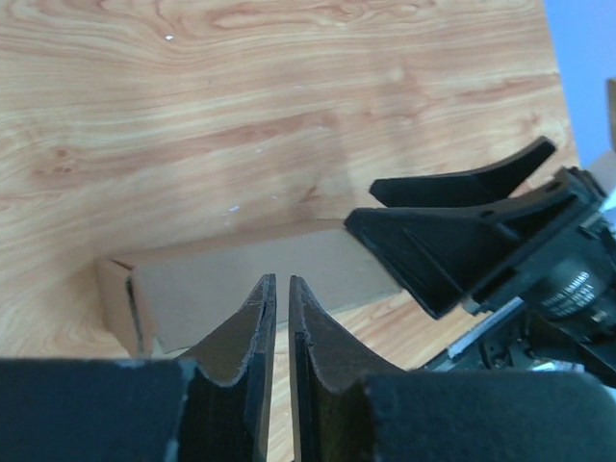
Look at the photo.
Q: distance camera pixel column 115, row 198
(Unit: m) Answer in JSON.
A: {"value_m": 0.275}
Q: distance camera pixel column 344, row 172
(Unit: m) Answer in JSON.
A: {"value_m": 0.389}
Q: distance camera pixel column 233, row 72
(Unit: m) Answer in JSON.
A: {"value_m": 0.332}
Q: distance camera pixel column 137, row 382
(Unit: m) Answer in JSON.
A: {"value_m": 0.032}
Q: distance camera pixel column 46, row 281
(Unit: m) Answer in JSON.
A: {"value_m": 0.248}
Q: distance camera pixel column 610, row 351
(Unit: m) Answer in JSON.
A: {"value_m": 0.240}
